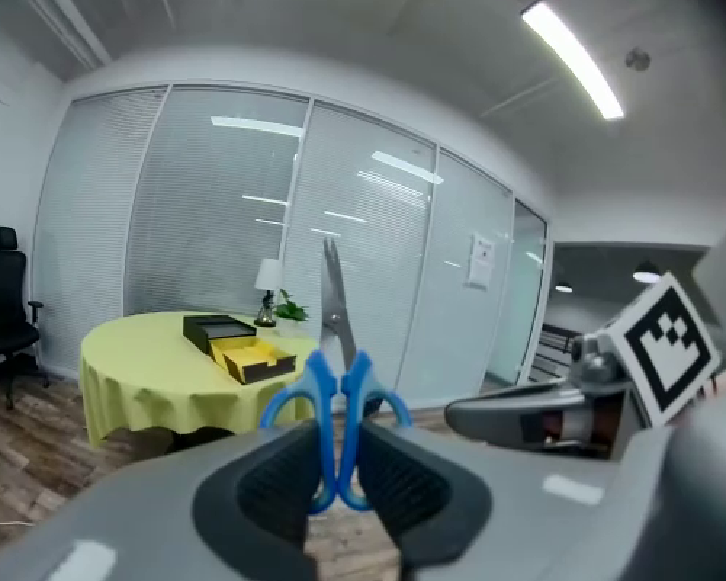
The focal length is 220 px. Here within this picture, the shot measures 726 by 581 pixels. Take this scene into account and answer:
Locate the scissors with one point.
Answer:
[339,389]

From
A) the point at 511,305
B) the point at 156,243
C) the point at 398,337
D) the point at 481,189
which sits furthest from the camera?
the point at 511,305

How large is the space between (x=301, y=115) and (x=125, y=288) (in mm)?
1739

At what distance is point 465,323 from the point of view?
205.2cm

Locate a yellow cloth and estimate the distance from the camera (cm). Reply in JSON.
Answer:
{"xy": [153, 378], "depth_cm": 36.5}

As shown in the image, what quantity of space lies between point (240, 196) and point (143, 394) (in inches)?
51.32

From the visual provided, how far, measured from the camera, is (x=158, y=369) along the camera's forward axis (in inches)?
16.13

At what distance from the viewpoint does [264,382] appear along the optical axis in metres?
0.519

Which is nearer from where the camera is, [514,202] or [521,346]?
[514,202]

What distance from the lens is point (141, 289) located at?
3.345ft

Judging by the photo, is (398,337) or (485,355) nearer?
(398,337)

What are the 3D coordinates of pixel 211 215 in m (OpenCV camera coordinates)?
(-0.956, -0.508, 1.185)

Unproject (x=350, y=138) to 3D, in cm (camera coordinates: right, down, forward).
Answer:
(-6.4, -114.9, 150.4)

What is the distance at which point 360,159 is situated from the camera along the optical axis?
154.5 centimetres

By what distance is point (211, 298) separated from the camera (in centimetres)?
122.0

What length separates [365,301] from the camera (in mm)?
1634

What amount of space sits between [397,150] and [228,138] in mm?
1261

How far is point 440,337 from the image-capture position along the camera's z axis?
1.942 meters

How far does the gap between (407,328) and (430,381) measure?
2.029 feet

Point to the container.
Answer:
(253, 363)
